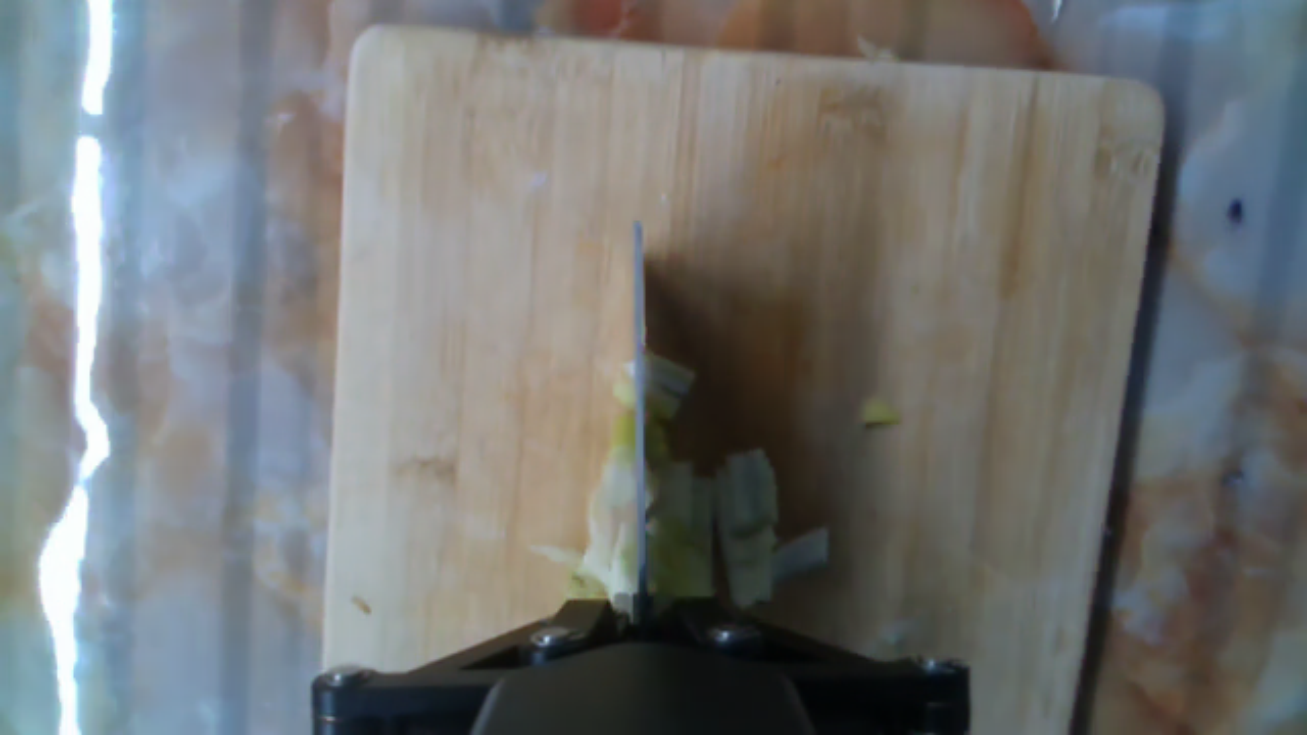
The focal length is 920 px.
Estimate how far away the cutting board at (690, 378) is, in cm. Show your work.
Physical size: about 23.3 cm
Edge pixels: (340, 353), (1118, 410)
Size in the image = sqrt((1118 - 340)^2 + (410 - 353)^2) = 780 px
Depth = focal length * physical size / size in the image = 920 * 23.3 / 780 = 27.5 cm
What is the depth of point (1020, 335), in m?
0.273
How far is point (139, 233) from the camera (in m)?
0.294
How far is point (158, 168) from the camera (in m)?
0.291
